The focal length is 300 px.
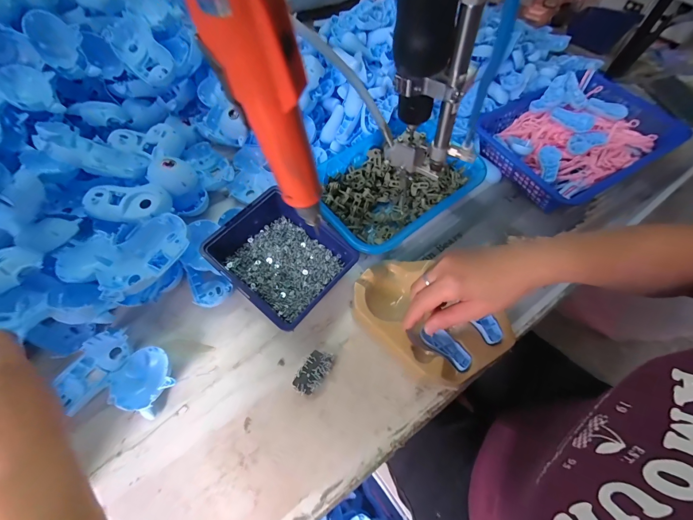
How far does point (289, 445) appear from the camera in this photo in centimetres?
35.5

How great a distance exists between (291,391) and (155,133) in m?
0.474

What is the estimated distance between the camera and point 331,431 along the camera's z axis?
361 millimetres

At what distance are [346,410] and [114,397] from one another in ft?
0.897

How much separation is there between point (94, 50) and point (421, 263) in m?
0.685

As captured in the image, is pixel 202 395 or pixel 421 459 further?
pixel 421 459

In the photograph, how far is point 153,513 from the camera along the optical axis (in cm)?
32.2

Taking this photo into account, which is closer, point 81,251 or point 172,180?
point 81,251

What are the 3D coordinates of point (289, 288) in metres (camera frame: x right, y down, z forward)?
(-0.079, 0.040, 0.424)

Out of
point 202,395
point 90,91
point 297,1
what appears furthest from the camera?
point 297,1

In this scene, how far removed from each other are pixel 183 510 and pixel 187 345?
7.08 inches

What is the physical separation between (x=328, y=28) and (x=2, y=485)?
72.4 cm

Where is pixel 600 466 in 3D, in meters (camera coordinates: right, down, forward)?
(0.168, 0.136, 0.201)

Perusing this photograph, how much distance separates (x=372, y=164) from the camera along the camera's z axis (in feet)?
1.669

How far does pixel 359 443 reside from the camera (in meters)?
0.354

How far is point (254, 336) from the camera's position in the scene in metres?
0.415

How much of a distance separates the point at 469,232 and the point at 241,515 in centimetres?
46.9

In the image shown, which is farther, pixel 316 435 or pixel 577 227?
pixel 577 227

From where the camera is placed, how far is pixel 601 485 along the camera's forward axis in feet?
0.622

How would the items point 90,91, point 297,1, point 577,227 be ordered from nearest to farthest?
point 577,227, point 90,91, point 297,1

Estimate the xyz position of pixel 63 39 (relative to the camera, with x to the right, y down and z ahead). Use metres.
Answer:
(-0.452, -0.352, 0.485)

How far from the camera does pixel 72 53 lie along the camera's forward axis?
19.62 inches

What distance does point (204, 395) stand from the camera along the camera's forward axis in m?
0.381
